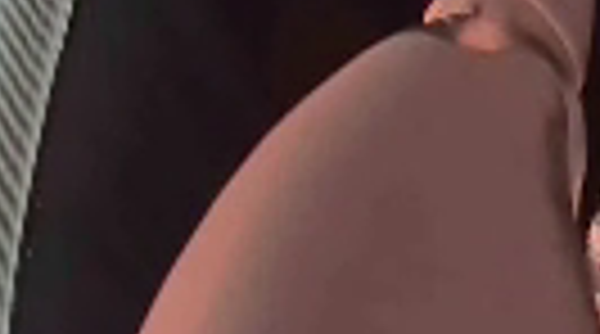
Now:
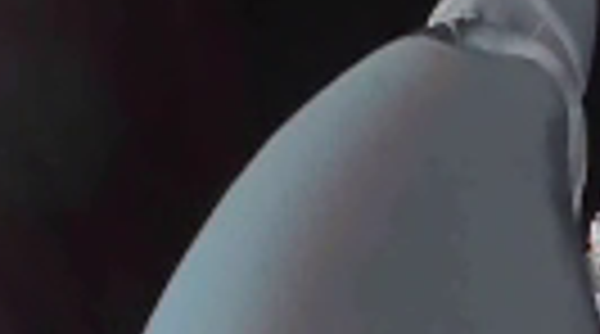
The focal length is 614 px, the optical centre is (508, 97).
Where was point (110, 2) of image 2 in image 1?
[209, 139]
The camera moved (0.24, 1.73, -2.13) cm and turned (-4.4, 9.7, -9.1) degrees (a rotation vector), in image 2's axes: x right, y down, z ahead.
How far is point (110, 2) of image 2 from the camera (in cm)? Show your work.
Match in image 1: (209, 139)
Lens distortion: too large to triangulate
Estimated depth ≈ 79.6 cm
